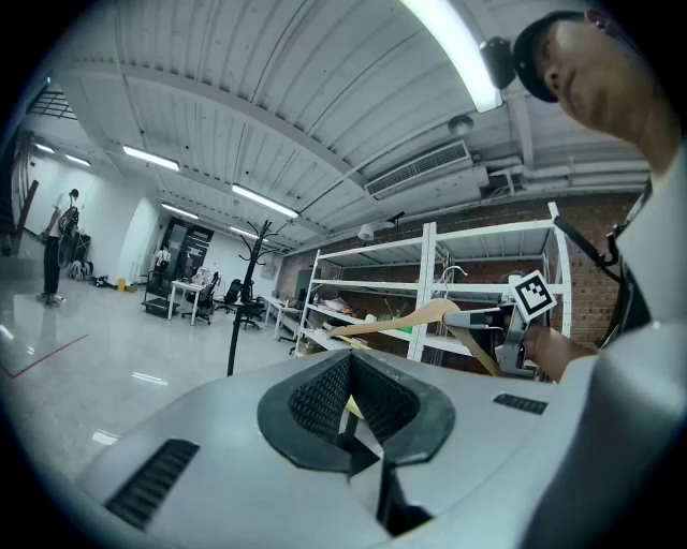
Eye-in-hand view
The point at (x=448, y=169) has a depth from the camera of 53 in.
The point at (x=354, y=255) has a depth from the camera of 89 in.
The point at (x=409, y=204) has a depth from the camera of 77 in.
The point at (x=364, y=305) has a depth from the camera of 100 in.
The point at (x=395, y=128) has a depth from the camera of 49 in.
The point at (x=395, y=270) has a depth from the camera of 89 in.
